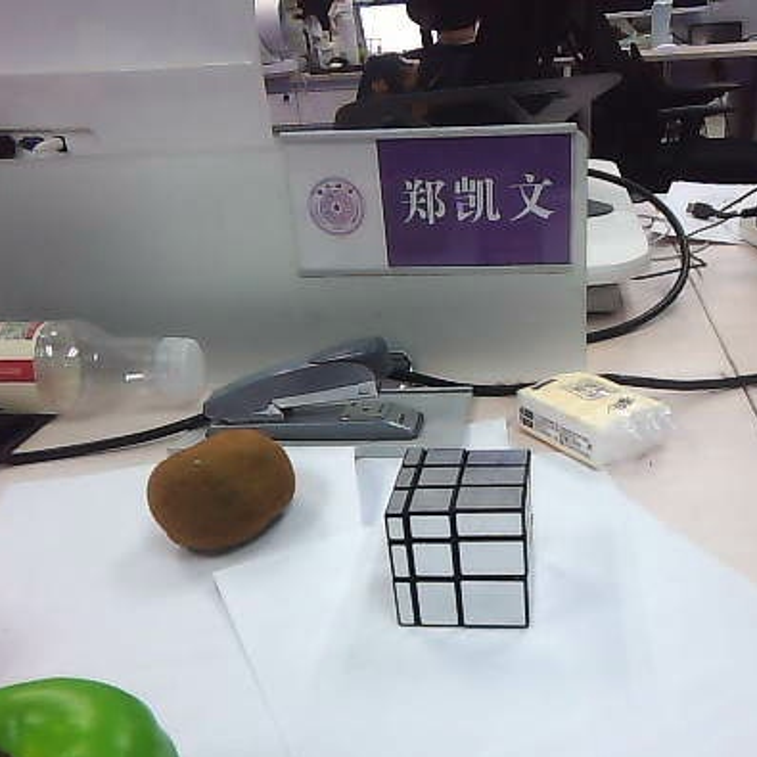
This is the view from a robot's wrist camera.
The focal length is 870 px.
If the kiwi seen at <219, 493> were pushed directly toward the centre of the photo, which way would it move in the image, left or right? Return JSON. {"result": "right"}
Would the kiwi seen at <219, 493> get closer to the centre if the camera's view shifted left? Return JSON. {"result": "yes"}
